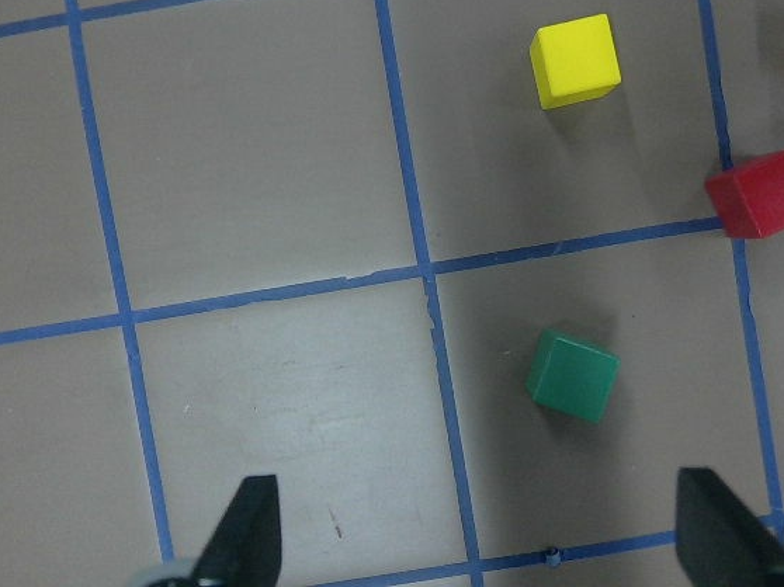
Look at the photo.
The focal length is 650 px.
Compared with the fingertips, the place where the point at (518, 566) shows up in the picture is lower.
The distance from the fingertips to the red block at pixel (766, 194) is 0.38 meters.
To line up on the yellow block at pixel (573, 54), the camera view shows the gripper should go up.
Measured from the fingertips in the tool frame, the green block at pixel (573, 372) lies 0.09 meters to the right, 0.06 meters down and 0.29 meters forward.
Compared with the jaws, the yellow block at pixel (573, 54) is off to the right.
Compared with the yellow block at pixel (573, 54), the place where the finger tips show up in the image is lower.
